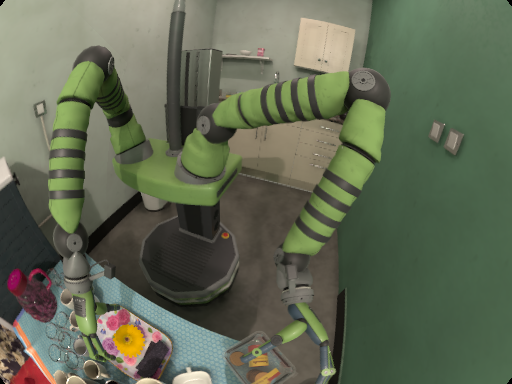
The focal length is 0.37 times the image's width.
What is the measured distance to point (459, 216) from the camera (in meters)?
0.345

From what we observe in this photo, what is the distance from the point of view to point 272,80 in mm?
2079

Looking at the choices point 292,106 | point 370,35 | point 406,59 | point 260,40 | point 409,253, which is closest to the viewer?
point 292,106

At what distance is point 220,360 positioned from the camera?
0.357 metres

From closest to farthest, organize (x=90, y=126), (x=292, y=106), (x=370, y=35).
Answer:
(x=292, y=106), (x=90, y=126), (x=370, y=35)

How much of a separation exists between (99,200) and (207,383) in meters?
1.491

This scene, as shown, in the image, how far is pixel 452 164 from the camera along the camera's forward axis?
1.338 feet

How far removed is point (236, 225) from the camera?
1631 mm

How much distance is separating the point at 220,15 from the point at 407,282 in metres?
3.090

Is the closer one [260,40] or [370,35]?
[370,35]

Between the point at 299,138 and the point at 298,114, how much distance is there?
1566mm

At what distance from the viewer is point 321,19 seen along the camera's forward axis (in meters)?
1.474

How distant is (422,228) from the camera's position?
53.3cm

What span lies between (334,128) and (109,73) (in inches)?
71.02

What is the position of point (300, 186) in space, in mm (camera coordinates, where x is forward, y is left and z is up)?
(2199, -524, 65)

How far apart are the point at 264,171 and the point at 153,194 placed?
1.640m

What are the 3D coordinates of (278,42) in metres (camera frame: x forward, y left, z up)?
(1.783, -0.270, 1.793)

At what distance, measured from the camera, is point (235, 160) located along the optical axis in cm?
72.9

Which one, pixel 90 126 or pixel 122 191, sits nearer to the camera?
pixel 90 126

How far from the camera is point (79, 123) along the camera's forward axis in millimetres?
217

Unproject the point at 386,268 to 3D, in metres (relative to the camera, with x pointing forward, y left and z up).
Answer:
(0.707, -0.621, -0.364)

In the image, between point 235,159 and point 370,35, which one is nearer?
point 235,159

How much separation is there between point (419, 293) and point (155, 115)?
7.287 ft
